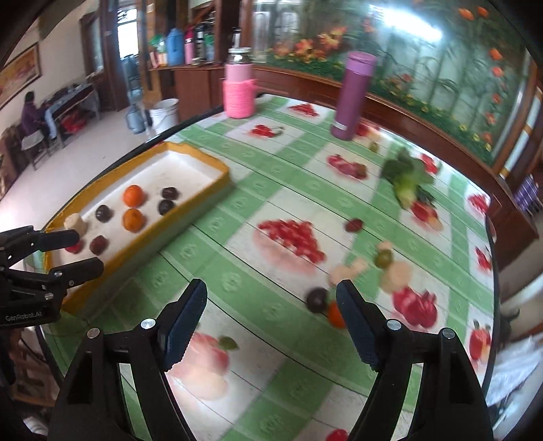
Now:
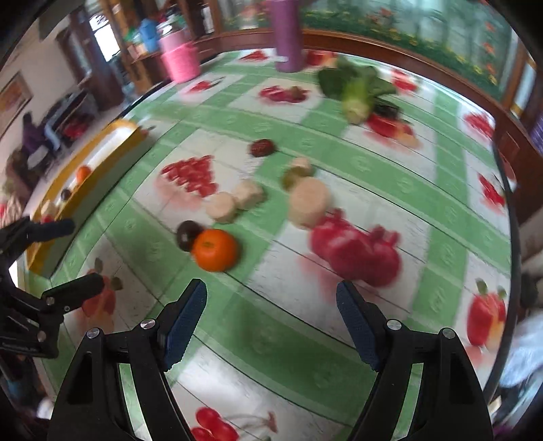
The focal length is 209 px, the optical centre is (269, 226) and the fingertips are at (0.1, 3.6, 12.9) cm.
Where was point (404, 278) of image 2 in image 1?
[438, 322]
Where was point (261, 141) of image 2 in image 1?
[356, 220]
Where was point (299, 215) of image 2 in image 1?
[394, 286]
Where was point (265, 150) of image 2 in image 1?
[358, 228]
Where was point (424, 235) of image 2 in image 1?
[447, 295]
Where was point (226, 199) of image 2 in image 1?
[346, 271]
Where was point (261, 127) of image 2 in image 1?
[343, 202]
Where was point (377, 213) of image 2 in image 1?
[424, 282]
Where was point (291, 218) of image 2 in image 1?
[383, 286]
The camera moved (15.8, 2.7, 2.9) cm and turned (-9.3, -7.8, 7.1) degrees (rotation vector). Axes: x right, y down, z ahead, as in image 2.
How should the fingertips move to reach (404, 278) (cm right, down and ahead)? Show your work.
In image 1: (438, 322)
Lens distortion: too large to triangulate
Depth by eye ~ 14.7 cm
Right of the camera ~ 11.4 cm
Down from the camera ~ 4.4 cm
From the fingertips = (right, down, depth) - fingertips = (11.4, 4.4, 14.7) - (0.1, 3.6, 12.9) = (11.3, 0.8, 1.8) cm
Is that point where the fingertips would close? no
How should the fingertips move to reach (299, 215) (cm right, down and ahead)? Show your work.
In image 1: (394, 286)
Lens distortion: too large to triangulate
Depth by eye ~ 16.3 cm
Right of the camera = (x - centre x) * depth / focal length = (299 - 269) * 16.3 / 209 = 2.3 cm
Down from the camera = (y - centre y) * depth / focal length = (215 - 226) * 16.3 / 209 = -0.9 cm
From the fingertips = (right, down, depth) - fingertips = (2.3, -0.9, 16.3) - (0.1, 3.6, 12.9) = (2.2, -4.5, 3.4) cm
Is that point where the fingertips would close? no
